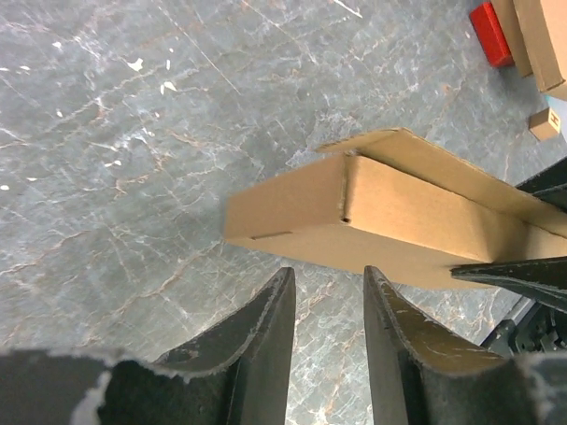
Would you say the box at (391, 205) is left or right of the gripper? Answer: Right
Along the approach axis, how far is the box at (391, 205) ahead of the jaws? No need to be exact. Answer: 0.04 metres
